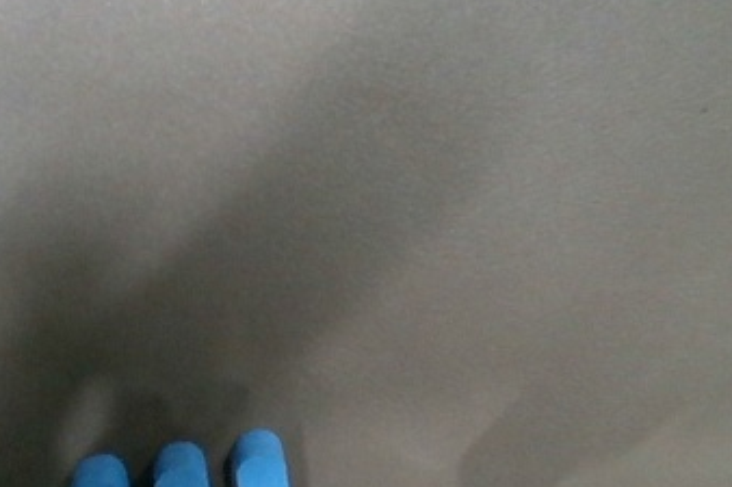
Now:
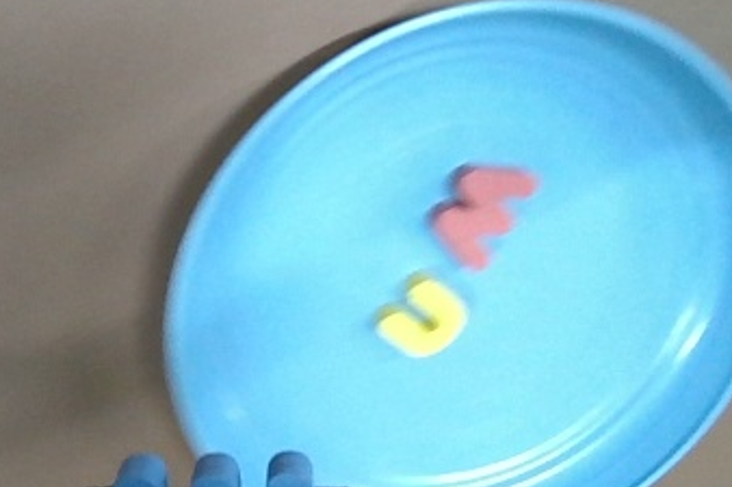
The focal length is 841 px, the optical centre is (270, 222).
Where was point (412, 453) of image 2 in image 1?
out of view
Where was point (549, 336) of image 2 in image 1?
out of view
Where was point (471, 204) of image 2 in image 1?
out of view
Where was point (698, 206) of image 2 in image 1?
out of view
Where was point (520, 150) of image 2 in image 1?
out of view
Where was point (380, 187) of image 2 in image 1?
out of view
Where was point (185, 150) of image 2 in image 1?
out of view
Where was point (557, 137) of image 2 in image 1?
out of view
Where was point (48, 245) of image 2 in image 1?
out of view
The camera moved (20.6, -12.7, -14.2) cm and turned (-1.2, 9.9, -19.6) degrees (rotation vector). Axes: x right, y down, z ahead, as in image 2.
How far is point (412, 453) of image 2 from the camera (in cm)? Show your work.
Same point in image 1: out of view, so can't triangulate
Estimated depth ≈ 30.0 cm
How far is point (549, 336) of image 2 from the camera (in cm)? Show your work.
Same point in image 1: out of view, so can't triangulate
Estimated depth ≈ 29.0 cm
